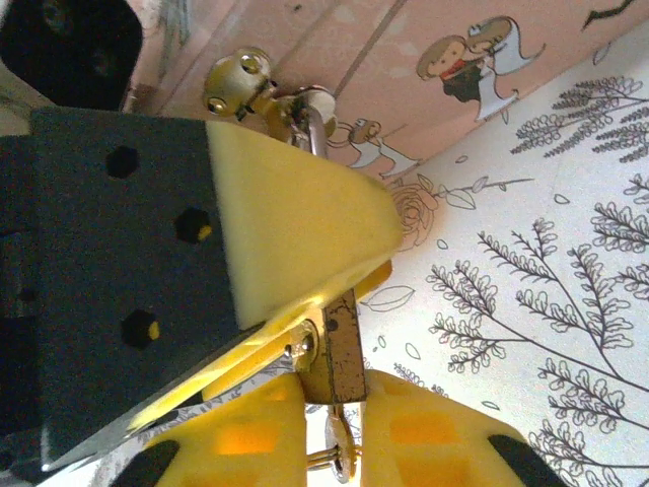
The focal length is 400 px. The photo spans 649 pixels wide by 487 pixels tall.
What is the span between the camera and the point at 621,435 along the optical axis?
0.088 metres

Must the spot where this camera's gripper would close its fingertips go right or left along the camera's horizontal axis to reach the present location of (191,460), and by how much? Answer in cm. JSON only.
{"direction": "left", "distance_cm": 2.2}

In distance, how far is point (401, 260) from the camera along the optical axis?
144 millimetres

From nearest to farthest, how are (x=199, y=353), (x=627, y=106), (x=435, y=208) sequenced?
(x=199, y=353) < (x=627, y=106) < (x=435, y=208)

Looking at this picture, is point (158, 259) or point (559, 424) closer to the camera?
point (158, 259)

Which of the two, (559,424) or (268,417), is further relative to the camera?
(559,424)

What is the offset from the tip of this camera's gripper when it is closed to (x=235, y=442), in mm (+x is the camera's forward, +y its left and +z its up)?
(-21, 18, -1)

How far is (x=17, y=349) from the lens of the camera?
0.220ft

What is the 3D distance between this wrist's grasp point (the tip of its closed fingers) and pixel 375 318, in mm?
56

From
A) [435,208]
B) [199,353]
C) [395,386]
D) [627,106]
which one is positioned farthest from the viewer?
[435,208]

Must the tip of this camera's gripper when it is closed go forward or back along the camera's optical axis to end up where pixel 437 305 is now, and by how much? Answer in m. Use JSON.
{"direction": "forward", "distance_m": 0.036}

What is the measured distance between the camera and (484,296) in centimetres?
11.9

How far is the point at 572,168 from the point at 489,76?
0.035 metres

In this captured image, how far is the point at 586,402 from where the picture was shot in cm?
9.4

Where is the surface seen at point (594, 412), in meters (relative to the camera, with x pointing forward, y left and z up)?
(0.093, -0.063, -0.040)

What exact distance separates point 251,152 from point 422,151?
8.8 centimetres

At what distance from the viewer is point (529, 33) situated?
0.342 feet

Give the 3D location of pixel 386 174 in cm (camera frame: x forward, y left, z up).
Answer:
(15.1, -2.3, 2.6)

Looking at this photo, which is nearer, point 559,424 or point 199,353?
point 199,353

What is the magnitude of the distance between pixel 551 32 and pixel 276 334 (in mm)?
106

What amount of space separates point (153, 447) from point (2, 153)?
0.199 ft

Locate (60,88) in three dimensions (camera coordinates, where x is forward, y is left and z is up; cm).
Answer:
(10.4, 7.1, 4.1)

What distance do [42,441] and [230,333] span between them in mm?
32

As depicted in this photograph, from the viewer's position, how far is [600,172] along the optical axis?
0.103 metres

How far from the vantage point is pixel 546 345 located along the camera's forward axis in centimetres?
10.3

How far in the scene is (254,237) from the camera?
0.064m

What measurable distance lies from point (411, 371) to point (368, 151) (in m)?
0.076
